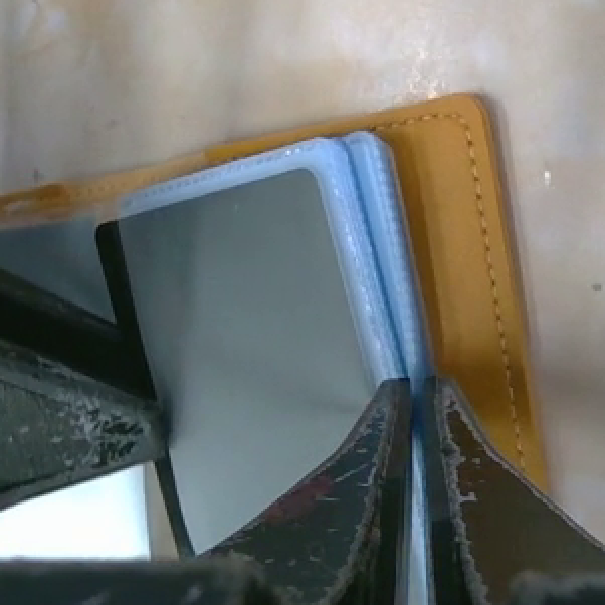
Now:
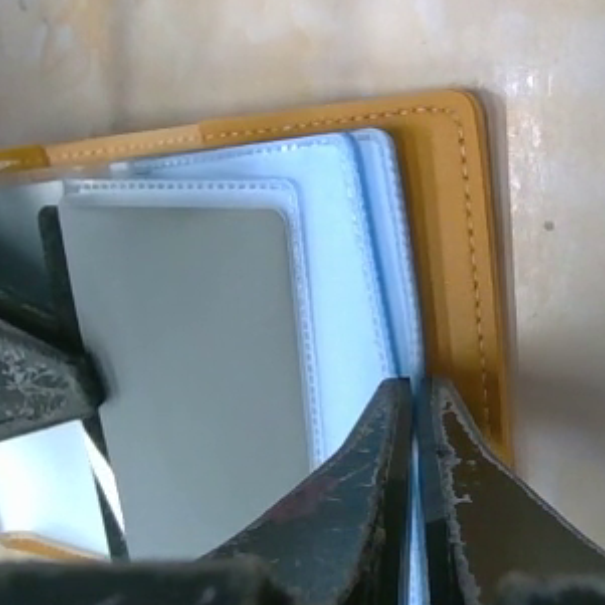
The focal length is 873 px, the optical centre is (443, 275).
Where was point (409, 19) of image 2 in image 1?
[466, 62]
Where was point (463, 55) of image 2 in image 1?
[522, 106]
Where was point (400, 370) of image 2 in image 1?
moved
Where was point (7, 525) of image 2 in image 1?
out of view
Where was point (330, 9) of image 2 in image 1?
[378, 39]
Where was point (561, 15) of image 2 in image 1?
out of view
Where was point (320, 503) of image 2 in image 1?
on the gripper
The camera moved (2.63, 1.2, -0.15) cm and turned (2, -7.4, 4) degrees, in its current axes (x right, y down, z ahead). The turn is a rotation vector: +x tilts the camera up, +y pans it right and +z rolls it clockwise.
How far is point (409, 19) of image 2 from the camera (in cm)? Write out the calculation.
Same point in image 1: (466, 62)
Lens distortion: small
With the camera's turn undone = (466, 62) rotated by (-2, 7.4, -4) degrees = (565, 87)
Shift in x = 565 - 409 = 156 px
Pixels from centre = 565 - 443 = 122 px
Depth = (focal length * move right - pixels from centre * move ahead) / shift = (873 * 2.63 - 122 * (-0.15)) / 156 = (2295.99 - (-18.3)) / 156 = 2314.29 / 156 = 14.8 cm
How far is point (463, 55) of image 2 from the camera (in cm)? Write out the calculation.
Same point in image 1: (522, 106)
Lens distortion: small
With the camera's turn undone = (522, 106) rotated by (-2, 7.4, -4) degrees = (626, 125)
Shift in x = 626 - 463 = 163 px
Pixels from centre = 626 - 443 = 183 px
Depth = (focal length * move right - pixels from centre * move ahead) / shift = (873 * 2.63 - 183 * (-0.15)) / 163 = (2295.99 - (-27.45)) / 163 = 2323.44 / 163 = 14.3 cm
